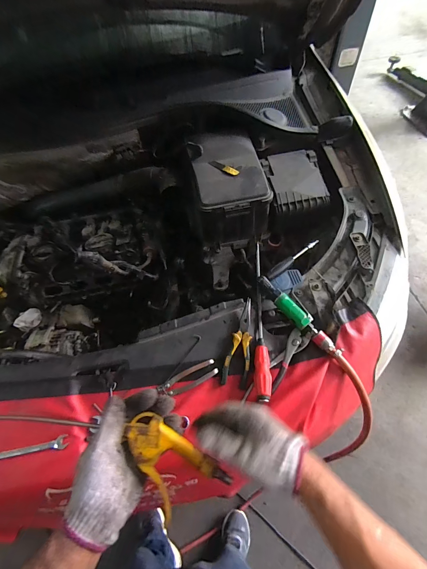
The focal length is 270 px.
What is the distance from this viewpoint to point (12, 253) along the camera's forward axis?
881 mm

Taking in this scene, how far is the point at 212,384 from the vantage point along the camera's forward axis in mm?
579

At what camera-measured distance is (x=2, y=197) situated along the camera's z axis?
99.6cm

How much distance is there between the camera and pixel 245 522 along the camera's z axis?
3.650 feet

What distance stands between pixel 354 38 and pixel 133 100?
5.910 ft

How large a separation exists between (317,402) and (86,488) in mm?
440

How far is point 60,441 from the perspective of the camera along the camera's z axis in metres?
0.55

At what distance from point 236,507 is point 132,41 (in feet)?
8.80

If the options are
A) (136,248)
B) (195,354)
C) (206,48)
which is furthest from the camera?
(206,48)

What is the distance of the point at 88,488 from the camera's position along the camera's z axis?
11.33 inches

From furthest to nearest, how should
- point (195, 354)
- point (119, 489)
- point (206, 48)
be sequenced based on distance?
1. point (206, 48)
2. point (195, 354)
3. point (119, 489)

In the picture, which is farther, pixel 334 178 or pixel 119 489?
pixel 334 178

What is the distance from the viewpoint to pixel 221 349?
0.60 meters

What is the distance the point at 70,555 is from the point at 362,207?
88.5 centimetres

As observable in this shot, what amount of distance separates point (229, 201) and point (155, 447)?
22.44 inches

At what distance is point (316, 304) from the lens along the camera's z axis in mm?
644

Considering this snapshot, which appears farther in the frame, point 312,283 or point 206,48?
point 206,48

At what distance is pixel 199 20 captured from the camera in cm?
167.4

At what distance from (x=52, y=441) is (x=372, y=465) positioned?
1340 mm

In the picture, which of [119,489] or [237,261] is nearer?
[119,489]

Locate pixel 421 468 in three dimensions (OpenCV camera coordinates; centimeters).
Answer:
(92.7, 81.8, 122.5)

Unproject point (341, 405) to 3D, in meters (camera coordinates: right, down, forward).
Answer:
(0.294, 0.279, 0.633)

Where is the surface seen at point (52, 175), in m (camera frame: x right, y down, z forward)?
(-0.576, -0.390, 0.982)
